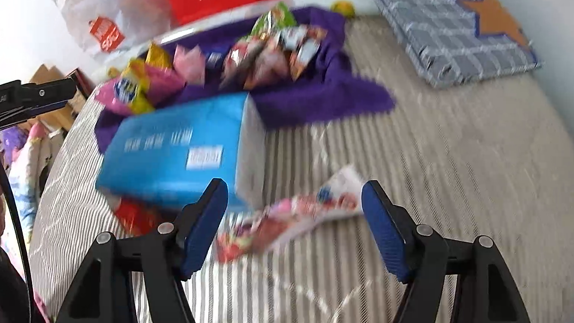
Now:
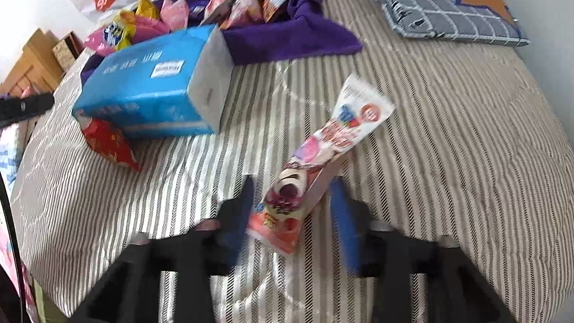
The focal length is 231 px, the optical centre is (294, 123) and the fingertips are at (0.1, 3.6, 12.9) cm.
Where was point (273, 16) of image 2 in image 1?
[301, 73]
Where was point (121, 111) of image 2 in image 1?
[157, 199]
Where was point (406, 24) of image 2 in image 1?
[435, 73]
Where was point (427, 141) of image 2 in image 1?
[461, 199]
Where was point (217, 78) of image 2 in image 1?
[255, 155]
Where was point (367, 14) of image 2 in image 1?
[391, 57]
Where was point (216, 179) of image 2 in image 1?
[269, 263]
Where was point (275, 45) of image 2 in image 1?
[308, 109]
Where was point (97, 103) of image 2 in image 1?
[126, 186]
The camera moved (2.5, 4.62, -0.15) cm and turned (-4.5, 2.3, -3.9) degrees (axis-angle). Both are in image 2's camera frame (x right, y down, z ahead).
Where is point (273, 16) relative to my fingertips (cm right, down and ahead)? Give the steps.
In image 1: (301, 73)
Lens distortion: too large to triangulate
Estimated depth ≈ 22.9 cm
Right of the camera ≈ -2.2 cm
Down from the camera ≈ -11.5 cm
From the fingertips = (right, down, depth) − fingertips = (-2.2, -11.5, 22.9) − (0.1, 3.6, 12.9) = (-2.3, -15.1, 10.0) cm
Between the fingers? no
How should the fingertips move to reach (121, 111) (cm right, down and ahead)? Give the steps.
In image 1: (157, 199)
Lens distortion: too large to triangulate
Estimated depth ≈ 14.5 cm
Right of the camera ≈ -13.7 cm
Down from the camera ≈ -1.0 cm
From the fingertips = (right, down, depth) − fingertips = (-13.7, -1.0, 14.5) − (0.1, 3.6, 12.9) = (-13.8, -4.6, 1.6) cm
Between the fingers? no
